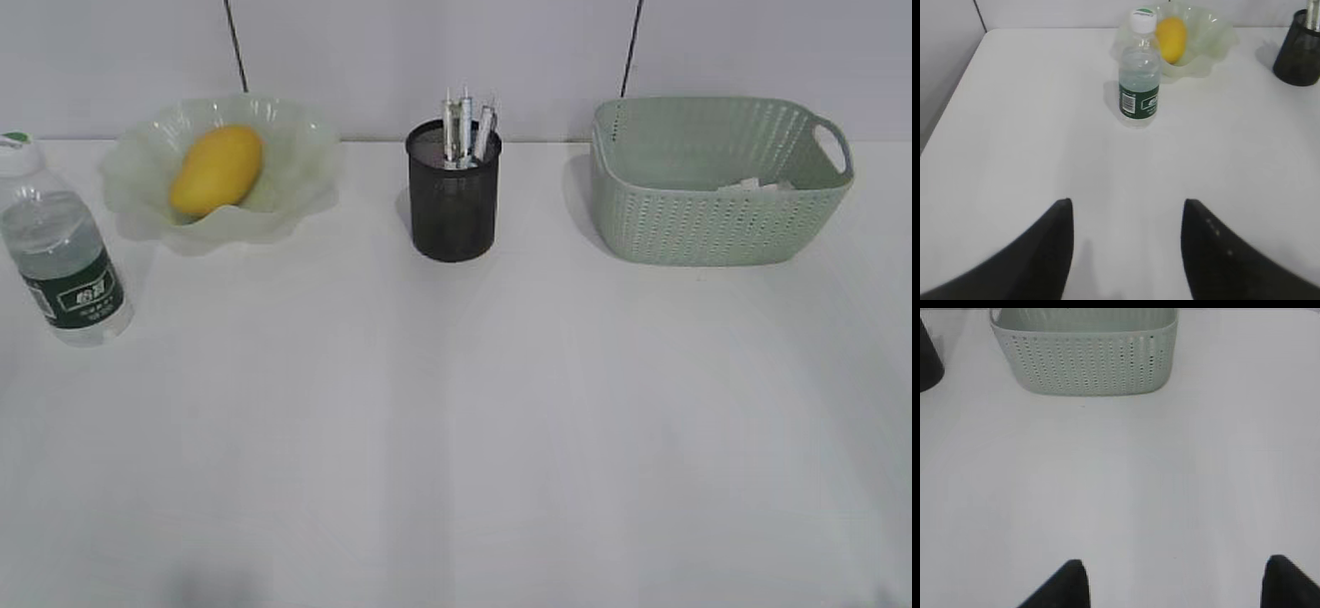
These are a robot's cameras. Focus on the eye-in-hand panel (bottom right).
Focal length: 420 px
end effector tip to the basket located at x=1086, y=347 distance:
394 millimetres.
